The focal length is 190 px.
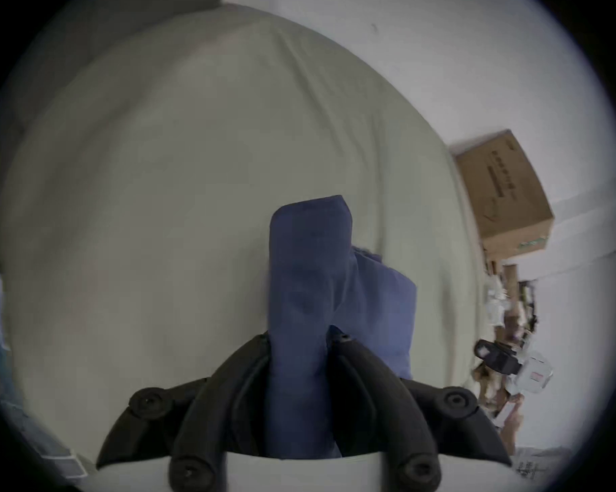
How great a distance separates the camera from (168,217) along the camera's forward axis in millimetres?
113

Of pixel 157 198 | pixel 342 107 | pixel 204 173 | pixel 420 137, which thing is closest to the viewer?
pixel 157 198

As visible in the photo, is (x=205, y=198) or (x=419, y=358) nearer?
(x=205, y=198)

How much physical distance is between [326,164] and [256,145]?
0.082m

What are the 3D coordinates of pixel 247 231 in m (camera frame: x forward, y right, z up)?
(0.144, -0.047, 0.011)

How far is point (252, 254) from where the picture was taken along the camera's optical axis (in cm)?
14.1

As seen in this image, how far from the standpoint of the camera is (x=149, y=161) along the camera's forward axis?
0.361 ft

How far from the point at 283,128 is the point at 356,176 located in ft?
0.359

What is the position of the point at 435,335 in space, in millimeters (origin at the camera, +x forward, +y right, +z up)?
(275, 233, -162)

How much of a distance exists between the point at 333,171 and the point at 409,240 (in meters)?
0.160

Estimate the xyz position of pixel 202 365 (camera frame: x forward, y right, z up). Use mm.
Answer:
(103, -73, -83)

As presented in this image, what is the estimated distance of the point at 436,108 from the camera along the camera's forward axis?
26.82 inches

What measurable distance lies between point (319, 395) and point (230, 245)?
4.45 inches

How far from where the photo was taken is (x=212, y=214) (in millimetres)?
131

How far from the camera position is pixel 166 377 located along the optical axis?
0.087m

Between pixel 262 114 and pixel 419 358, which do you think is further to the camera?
pixel 419 358

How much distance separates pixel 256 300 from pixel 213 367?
0.061 metres

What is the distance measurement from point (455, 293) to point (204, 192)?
1.664 feet

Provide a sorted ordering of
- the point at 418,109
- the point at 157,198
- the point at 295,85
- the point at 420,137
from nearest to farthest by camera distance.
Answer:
1. the point at 157,198
2. the point at 295,85
3. the point at 420,137
4. the point at 418,109

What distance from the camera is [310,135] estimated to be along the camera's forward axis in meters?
0.208

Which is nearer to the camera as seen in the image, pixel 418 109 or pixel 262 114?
pixel 262 114

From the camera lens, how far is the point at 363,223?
0.713ft

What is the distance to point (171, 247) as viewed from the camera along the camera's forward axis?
11.1 centimetres
